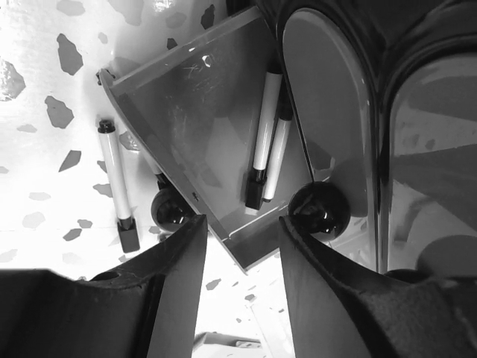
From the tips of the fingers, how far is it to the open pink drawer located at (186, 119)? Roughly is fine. Around 7 centimetres.
